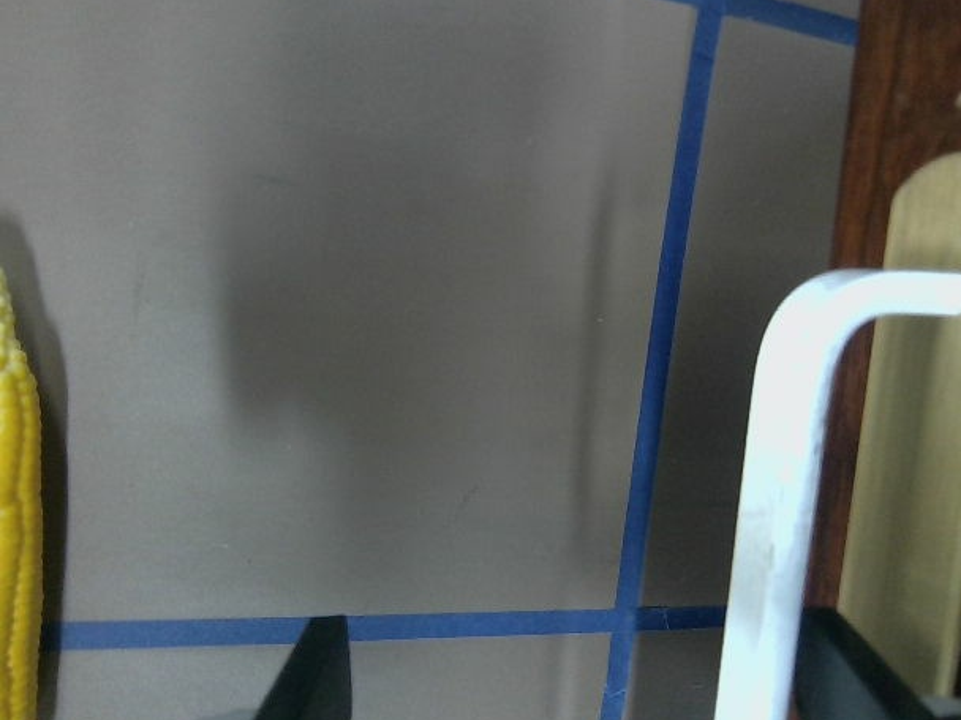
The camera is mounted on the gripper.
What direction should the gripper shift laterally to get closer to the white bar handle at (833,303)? right
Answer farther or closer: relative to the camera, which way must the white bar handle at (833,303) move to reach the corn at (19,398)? farther
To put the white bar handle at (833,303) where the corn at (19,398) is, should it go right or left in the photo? left
